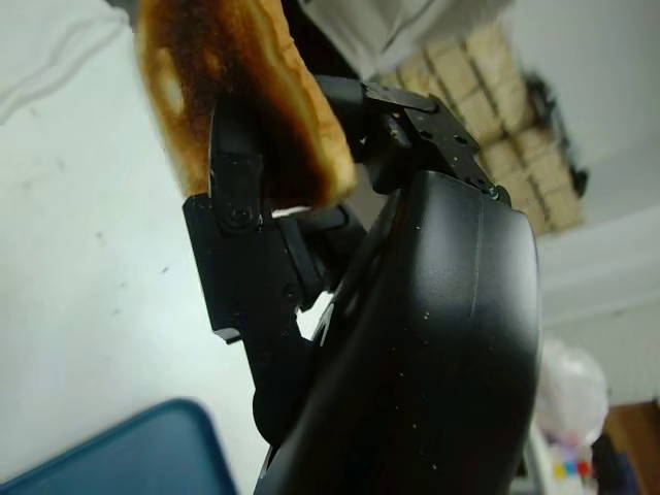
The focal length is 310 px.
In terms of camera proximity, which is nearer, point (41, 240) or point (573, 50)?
point (41, 240)

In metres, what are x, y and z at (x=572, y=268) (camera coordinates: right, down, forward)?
(2.069, 0.215, 2.494)

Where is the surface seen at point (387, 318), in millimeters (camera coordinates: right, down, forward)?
(12, 13, 55)

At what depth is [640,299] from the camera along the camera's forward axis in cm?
235.2

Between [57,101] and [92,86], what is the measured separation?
0.155 feet

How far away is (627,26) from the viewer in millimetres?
1641

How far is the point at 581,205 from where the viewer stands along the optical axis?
7.385 feet

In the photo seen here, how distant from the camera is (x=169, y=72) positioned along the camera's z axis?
95mm

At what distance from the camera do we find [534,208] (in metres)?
2.380

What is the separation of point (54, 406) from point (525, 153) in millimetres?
2660

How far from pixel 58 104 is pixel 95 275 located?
6.69 inches

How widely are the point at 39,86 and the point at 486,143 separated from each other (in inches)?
97.48

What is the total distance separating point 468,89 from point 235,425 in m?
2.354

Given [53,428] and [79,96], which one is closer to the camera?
[53,428]

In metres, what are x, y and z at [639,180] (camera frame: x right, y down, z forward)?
(2.176, -0.414, 2.033)

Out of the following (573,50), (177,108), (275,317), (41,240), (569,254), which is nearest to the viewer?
(275,317)

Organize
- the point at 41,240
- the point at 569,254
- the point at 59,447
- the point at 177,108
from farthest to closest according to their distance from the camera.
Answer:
1. the point at 569,254
2. the point at 41,240
3. the point at 59,447
4. the point at 177,108

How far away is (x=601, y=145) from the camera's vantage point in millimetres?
2010

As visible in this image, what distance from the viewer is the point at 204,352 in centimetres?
28.1

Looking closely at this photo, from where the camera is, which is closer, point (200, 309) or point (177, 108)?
point (177, 108)

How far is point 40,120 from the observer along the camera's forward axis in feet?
0.854

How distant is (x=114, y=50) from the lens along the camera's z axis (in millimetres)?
356

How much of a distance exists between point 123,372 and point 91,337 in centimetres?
3.4
